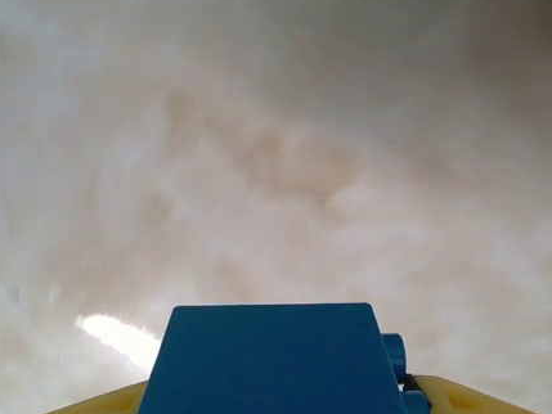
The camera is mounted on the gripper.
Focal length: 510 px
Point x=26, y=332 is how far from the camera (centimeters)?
21 cm

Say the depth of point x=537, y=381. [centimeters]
19 cm

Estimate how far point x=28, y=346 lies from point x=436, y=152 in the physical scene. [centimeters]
18 cm

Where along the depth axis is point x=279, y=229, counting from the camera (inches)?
8 in

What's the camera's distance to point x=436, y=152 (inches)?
7 in

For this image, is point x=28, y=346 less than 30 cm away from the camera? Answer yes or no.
Yes

